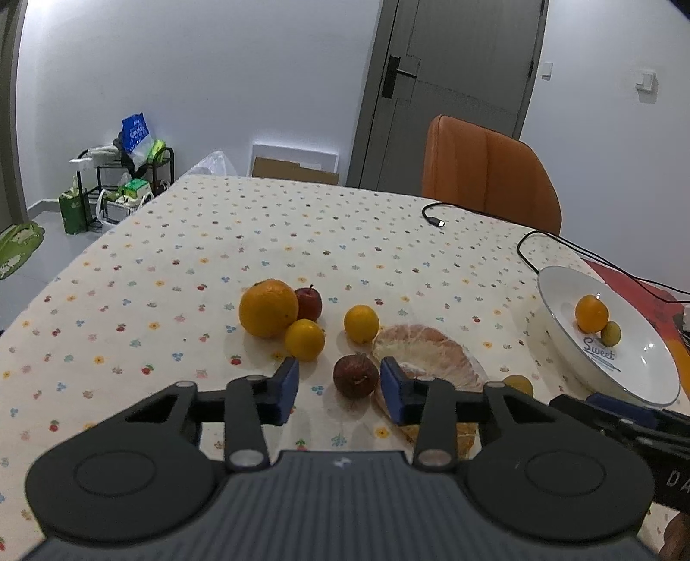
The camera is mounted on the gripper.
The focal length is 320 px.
Scanning the picture left to right like English text, which would you reach first, the orange at [269, 306] or the yellow-green fruit at [609, 335]?
(1) the yellow-green fruit
(2) the orange
(2)
To crop this photo so the yellow-green fruit at [609, 335] stays in but the orange at [269, 306] is cut off, which side should I trim from, left or right?
(1) right
(2) left
(2)
